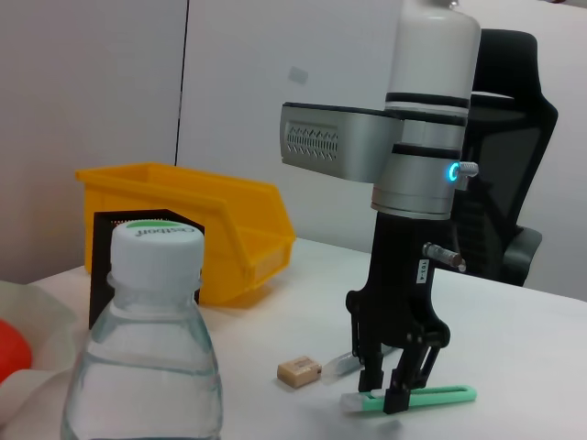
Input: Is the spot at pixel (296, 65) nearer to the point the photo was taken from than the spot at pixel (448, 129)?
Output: No.
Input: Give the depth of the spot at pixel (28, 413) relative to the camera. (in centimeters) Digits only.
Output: 37.6
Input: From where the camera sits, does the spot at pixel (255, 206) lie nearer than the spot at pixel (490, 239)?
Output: Yes.
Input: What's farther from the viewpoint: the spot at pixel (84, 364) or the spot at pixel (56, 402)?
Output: spot at pixel (56, 402)
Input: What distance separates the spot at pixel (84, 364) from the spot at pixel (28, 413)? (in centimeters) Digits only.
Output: 21.8
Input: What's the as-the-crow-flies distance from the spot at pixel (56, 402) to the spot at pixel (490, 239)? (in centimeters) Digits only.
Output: 147.8
